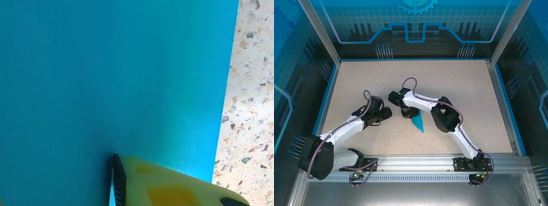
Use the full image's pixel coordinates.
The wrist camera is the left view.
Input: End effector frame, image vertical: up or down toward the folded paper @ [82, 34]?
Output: up
